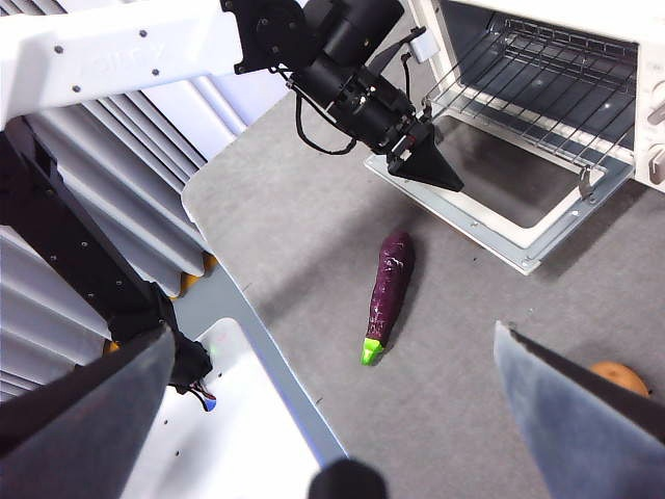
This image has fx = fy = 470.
From the viewpoint of this photo, the oven door at <488, 222> is 0.52 m away.
The camera sees the white ledge at <261, 417> at a depth of 0.57 m.
From the oven door at <488, 222> to the white ledge at <261, 417> it is 0.35 m.
Between the dark purple eggplant at <390, 288> and the point at <33, 291>, the nearer to the camera turns out to be the dark purple eggplant at <390, 288>.
The actual distance between the dark purple eggplant at <390, 288> and the point at <33, 291> is close to 1.50 m.
The distance between the lens and the point at <596, 343> is 0.45 m.
From where the picture was taken, the point at <89, 120> is about 1.39 m away.
